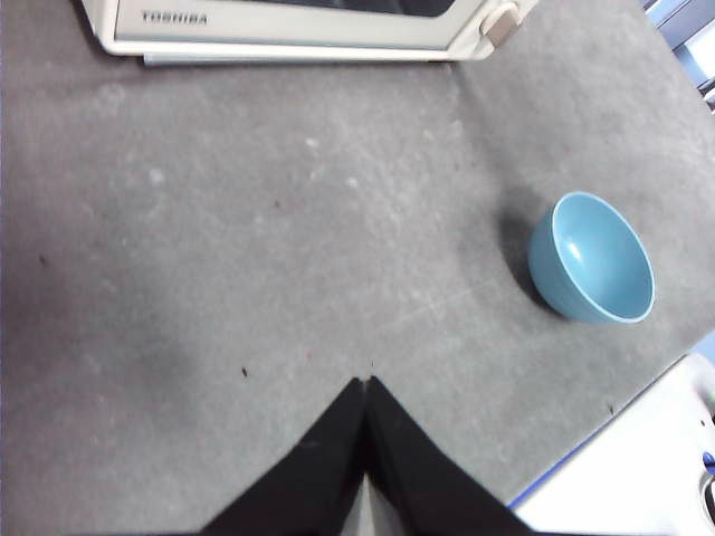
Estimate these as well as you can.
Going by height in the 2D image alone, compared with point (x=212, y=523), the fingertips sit higher.
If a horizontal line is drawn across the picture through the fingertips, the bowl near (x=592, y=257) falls above it.
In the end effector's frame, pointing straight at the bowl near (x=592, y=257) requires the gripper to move down.
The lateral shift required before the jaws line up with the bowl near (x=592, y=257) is 22 cm to the right.
